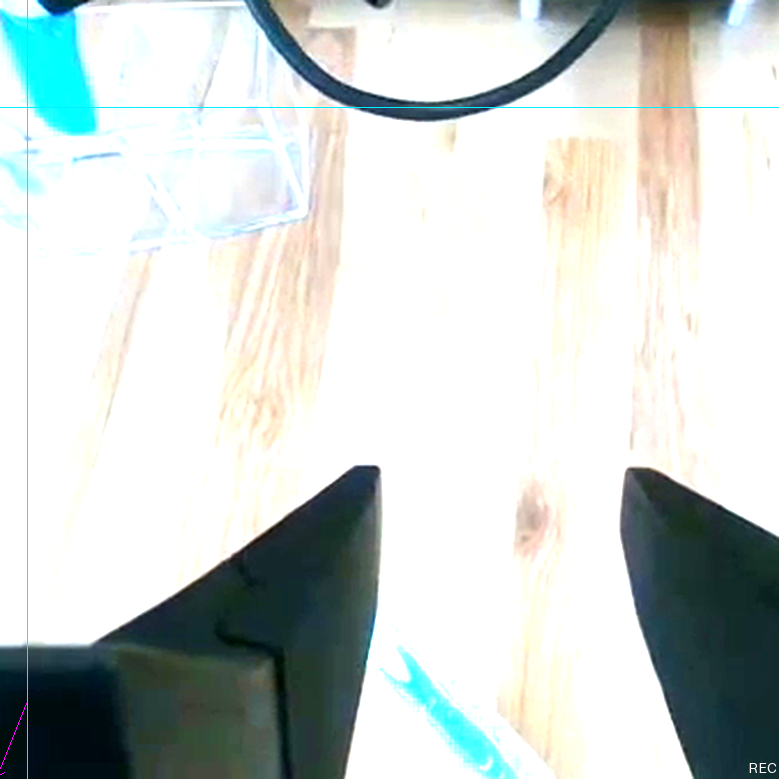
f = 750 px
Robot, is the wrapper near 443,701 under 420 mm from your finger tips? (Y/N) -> Y
